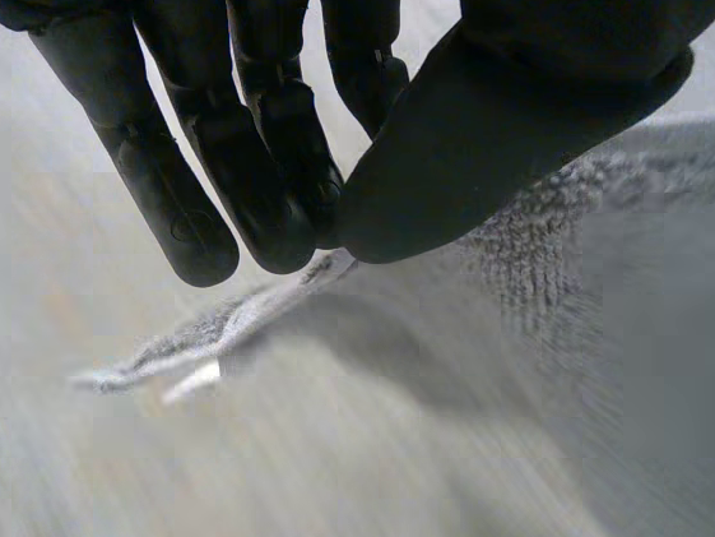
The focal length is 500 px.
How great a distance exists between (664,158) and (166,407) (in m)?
0.715

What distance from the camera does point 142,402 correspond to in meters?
0.550

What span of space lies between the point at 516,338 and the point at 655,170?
0.312 meters

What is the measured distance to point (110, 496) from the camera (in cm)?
52.0

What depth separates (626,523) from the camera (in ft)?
1.811

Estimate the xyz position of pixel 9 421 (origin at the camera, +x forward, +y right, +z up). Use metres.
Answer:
(0.534, -0.387, -0.170)

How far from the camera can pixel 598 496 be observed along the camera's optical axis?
1.832 ft

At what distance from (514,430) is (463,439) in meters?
0.060

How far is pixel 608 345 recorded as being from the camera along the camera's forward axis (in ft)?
2.000

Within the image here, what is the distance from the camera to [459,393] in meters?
0.579

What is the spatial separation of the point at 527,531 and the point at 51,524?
50.9 centimetres

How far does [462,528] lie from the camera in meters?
0.538

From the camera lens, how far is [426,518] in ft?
1.765

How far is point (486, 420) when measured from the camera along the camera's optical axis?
1.880ft

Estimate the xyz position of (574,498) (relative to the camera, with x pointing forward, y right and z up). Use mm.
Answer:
(556, 240, -255)

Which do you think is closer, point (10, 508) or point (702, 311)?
point (10, 508)

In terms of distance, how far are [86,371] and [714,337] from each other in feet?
2.462

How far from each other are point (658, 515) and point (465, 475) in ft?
0.714

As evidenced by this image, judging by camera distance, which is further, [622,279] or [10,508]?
[622,279]

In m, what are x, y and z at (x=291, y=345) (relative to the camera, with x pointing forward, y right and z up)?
(0.580, -0.078, -0.089)
